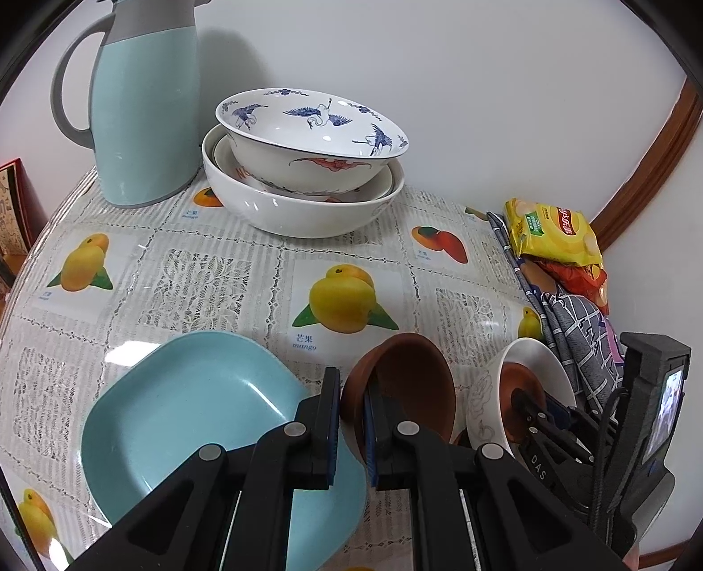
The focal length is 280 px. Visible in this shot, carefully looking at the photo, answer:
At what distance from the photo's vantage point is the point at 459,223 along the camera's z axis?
1.224ft

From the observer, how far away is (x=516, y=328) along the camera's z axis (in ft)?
0.915

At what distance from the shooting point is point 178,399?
125mm

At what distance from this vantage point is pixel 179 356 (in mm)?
126

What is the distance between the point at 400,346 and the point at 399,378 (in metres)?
0.023

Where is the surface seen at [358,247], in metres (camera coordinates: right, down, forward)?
(0.007, -0.037, 0.264)

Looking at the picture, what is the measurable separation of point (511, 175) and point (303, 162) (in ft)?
1.271

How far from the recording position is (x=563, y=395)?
181 mm

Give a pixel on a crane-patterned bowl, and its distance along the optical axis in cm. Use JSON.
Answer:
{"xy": [309, 130], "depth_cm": 28.4}

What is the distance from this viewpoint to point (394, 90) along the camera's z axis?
28.2cm

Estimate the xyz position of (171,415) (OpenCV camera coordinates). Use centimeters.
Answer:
(-10.3, 7.2, 11.9)

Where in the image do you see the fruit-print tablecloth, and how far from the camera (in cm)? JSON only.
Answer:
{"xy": [210, 286], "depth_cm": 19.1}

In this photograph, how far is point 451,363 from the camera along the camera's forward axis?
0.222 meters

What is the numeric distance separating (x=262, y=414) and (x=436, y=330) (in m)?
0.165

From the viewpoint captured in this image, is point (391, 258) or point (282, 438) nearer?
point (282, 438)

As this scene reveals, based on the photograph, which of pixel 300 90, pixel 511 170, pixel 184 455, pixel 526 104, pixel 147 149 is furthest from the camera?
pixel 511 170

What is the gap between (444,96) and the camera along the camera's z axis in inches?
11.28

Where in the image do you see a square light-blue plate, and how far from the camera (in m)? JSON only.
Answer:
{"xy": [188, 415], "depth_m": 0.123}

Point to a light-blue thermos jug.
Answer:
[143, 117]

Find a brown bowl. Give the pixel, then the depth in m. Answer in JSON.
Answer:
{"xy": [411, 384], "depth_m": 0.135}

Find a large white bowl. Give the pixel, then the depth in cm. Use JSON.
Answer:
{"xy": [304, 210], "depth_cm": 18.5}

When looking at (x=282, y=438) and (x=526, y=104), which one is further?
(x=526, y=104)

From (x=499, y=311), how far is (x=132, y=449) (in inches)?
13.79
